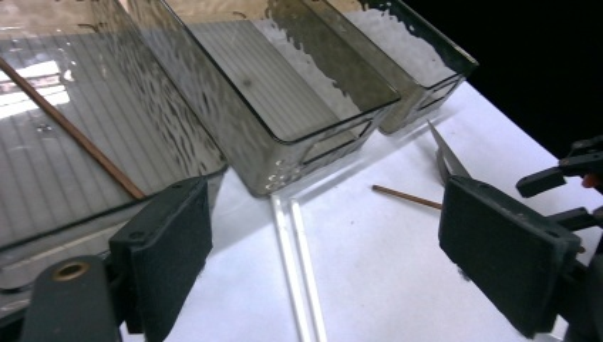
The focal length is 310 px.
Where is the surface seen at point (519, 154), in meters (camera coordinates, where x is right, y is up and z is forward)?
(0.328, 0.024, 0.455)

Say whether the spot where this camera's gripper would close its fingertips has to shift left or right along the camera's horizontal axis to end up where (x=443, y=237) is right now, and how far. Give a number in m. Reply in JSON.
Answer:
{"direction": "right", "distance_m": 0.033}

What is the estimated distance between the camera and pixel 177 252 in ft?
0.248

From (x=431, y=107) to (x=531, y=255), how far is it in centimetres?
37.8

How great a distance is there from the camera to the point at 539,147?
0.488 meters

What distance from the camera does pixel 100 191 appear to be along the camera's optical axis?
220 millimetres

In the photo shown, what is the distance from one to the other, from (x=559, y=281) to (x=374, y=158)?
0.286 metres

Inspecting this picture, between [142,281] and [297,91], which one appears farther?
[297,91]

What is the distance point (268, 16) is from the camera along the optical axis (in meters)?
0.393

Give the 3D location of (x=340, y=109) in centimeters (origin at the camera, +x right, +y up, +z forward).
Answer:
(4.7, 7.1, 35.3)

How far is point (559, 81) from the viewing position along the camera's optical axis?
87.3 centimetres

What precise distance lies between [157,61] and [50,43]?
5.99 inches

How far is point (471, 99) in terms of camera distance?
19.94 inches

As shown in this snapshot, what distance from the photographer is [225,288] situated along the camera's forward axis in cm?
21.4

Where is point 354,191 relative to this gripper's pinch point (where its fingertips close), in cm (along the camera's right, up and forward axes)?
(4.4, -1.4, 19.4)

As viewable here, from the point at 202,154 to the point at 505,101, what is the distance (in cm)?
108.2

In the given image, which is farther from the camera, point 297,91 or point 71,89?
point 297,91

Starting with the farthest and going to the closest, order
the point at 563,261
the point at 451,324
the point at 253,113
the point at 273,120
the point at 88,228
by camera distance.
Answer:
1. the point at 273,120
2. the point at 451,324
3. the point at 253,113
4. the point at 88,228
5. the point at 563,261

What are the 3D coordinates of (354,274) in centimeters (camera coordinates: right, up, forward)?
(4.5, -8.6, 25.5)

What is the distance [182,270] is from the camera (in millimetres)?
79

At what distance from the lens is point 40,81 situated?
25.6 centimetres

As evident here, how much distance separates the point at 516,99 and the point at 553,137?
0.158 metres

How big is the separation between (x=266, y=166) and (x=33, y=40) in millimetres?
251

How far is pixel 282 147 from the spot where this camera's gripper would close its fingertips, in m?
0.101

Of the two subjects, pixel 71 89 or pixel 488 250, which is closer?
pixel 488 250

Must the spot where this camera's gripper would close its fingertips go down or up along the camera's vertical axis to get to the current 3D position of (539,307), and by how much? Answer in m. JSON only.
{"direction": "down", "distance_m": 0.022}

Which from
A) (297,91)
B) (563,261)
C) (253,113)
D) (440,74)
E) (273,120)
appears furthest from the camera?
(440,74)
